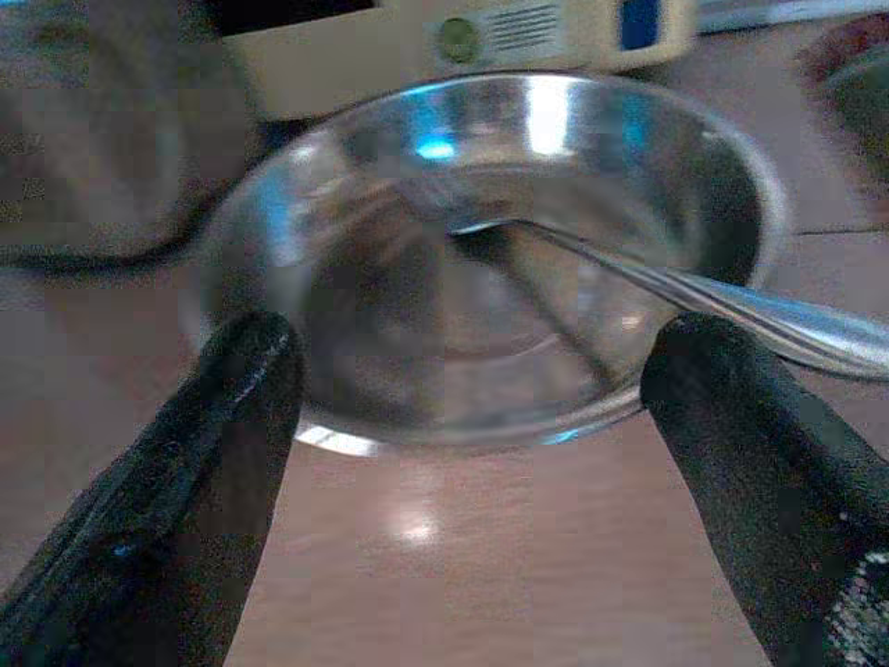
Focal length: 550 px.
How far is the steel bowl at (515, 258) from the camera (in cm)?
16.4
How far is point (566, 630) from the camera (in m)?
0.11
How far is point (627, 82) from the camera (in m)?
0.19
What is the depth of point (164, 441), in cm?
6.7
